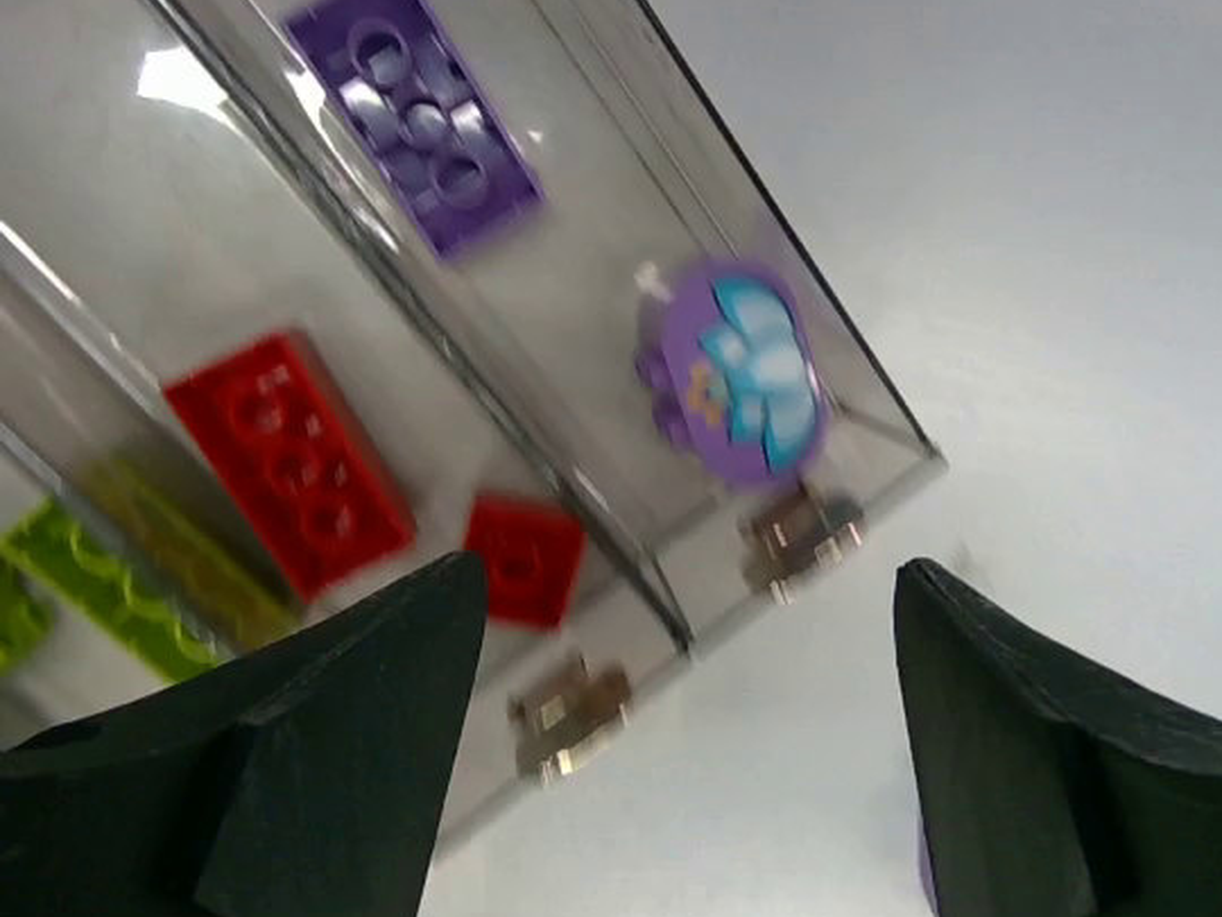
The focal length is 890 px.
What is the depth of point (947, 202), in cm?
26.7
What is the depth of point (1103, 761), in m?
0.07
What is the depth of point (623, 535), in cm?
26.7
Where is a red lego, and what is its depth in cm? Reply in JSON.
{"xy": [295, 458], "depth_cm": 21.6}
